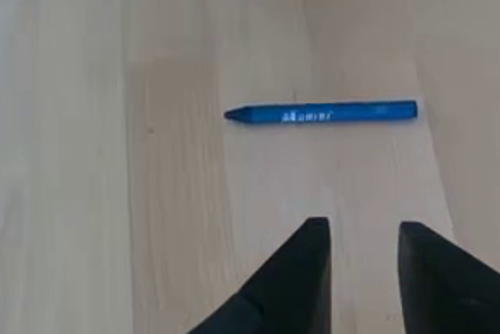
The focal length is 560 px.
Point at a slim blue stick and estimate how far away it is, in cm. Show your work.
Location: (323, 114)
Opposite edges: (224, 116), (418, 110)
Span in pixels = sqrt((418 - 224)^2 + (116 - 110)^2) = 194 px
Actual span: about 8.8 cm
Depth = focal length * actual span / span in pixels = 560 * 8.8 / 194 = 25.4 cm
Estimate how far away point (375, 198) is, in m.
0.239
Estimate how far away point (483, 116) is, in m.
0.247
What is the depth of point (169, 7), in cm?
28.2
